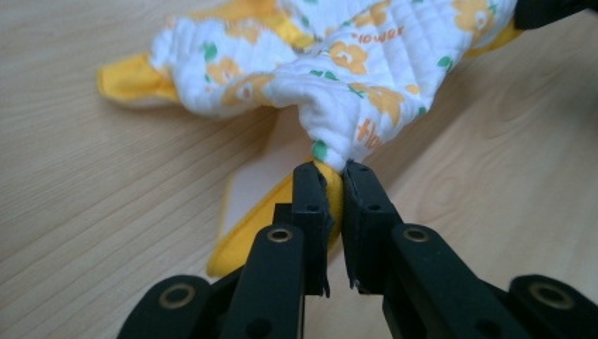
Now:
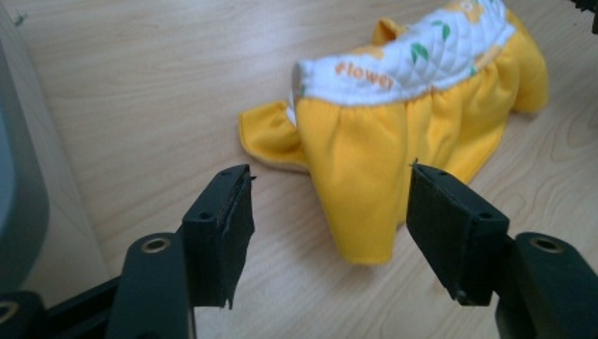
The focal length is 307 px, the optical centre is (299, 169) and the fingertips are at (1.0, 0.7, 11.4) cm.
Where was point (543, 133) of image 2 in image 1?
[476, 111]
